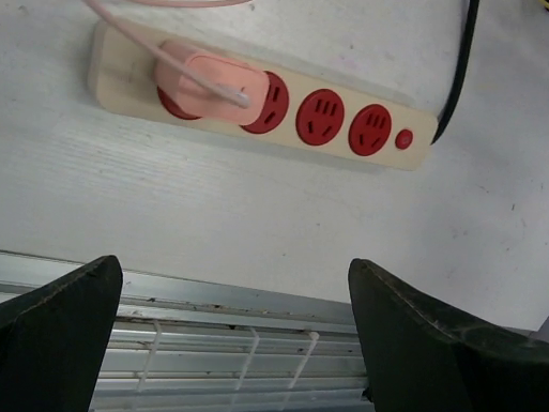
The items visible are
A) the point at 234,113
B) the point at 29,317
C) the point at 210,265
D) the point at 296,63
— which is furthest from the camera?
the point at 210,265

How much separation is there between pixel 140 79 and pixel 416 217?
0.300 metres

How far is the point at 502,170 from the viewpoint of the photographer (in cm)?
45.1

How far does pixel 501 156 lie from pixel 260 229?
0.274 m

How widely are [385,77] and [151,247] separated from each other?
0.705ft

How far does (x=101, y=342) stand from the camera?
12.6cm

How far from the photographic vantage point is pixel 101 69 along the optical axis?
0.201 meters

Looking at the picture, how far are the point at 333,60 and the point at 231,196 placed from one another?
0.118m

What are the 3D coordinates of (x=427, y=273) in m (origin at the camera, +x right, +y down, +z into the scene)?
(0.166, 0.073, 0.465)

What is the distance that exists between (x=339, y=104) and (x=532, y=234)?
399 mm

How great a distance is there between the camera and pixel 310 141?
0.277 m

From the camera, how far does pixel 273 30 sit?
0.873 feet

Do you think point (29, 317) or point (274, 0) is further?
point (274, 0)

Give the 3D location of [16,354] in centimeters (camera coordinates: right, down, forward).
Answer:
(-5.2, 3.0, 8.0)

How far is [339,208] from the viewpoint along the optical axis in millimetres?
359

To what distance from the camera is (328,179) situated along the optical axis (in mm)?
339

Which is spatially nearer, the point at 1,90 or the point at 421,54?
the point at 1,90

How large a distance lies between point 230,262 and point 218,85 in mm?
172

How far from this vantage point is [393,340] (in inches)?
4.04

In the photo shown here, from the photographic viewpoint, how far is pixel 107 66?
0.661ft

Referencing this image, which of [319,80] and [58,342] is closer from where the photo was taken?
[58,342]

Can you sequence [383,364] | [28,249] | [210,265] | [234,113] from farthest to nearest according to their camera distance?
[210,265]
[28,249]
[234,113]
[383,364]

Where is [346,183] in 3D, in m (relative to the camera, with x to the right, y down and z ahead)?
(0.059, -0.018, 0.351)
